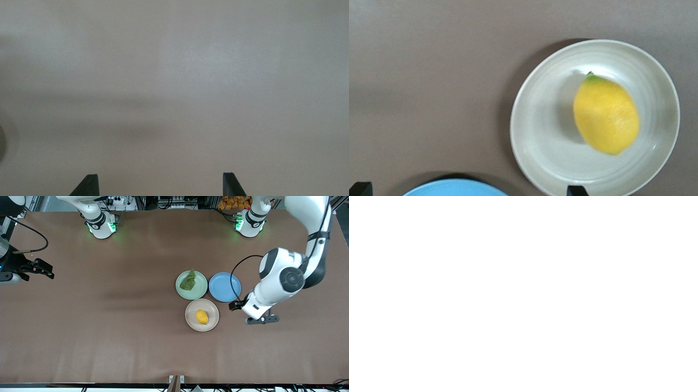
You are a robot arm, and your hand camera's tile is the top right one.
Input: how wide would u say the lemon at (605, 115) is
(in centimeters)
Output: 7.2 centimeters
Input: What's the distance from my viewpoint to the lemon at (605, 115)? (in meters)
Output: 0.335 meters
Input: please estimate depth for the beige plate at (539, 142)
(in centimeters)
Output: 39.4 centimeters
